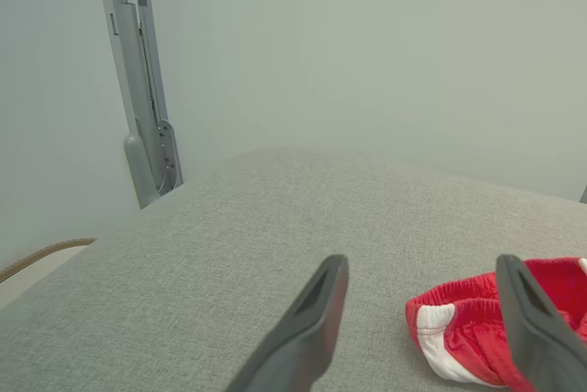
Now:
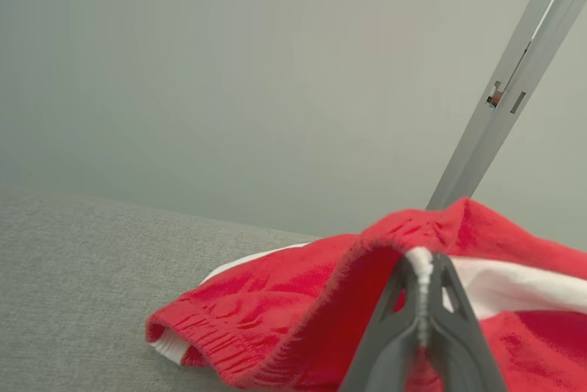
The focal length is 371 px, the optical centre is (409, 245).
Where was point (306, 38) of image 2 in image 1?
[493, 77]
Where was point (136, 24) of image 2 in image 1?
[396, 83]
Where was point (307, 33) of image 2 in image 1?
[494, 74]
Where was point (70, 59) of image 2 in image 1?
[360, 107]
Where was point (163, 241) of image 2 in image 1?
[432, 172]
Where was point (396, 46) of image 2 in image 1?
[555, 72]
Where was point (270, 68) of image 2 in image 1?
[469, 100]
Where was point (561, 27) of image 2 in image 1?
out of view
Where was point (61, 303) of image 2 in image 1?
[402, 183]
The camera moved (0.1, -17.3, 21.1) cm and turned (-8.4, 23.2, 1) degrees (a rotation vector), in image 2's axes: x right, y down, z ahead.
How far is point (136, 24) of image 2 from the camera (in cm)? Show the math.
In image 1: (396, 83)
Lens distortion: too large to triangulate
Depth by eye ≈ 41.1 cm
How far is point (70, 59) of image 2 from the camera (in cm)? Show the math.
In image 1: (360, 107)
Lens distortion: too large to triangulate
Depth by eye ≈ 41.5 cm
